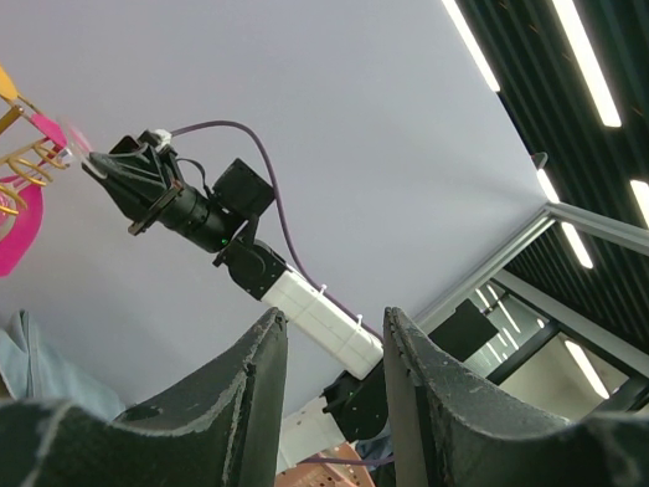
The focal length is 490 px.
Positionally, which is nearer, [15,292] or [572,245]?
[15,292]

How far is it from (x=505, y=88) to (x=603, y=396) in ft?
9.36

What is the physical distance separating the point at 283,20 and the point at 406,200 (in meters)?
0.39

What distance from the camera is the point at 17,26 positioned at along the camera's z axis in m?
0.69

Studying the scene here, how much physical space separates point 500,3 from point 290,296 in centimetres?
269.5

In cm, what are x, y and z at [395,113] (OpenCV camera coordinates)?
(12.9, -23.5, 88.4)

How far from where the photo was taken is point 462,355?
1208 mm

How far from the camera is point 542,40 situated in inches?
100.99

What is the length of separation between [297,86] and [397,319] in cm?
75.1

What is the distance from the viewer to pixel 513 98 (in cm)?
323.6

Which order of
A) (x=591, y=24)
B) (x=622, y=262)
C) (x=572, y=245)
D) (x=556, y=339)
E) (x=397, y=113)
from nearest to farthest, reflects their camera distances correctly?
(x=397, y=113) → (x=591, y=24) → (x=622, y=262) → (x=572, y=245) → (x=556, y=339)

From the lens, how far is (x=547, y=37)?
2525mm

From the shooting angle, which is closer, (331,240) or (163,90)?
(163,90)

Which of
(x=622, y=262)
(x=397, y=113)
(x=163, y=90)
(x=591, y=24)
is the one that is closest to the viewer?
(x=163, y=90)

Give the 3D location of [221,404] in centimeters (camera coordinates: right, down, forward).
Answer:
(-1.6, 2.5, 7.6)

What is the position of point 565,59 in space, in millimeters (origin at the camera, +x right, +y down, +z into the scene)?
(1269, -971, 2532)

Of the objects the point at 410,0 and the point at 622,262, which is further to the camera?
the point at 622,262

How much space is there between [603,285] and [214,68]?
4103mm

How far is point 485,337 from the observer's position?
1.21m

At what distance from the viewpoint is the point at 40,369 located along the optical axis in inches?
28.45

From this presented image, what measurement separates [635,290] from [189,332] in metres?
3.72

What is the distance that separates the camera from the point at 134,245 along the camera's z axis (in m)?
0.84

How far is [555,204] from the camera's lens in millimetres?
1027
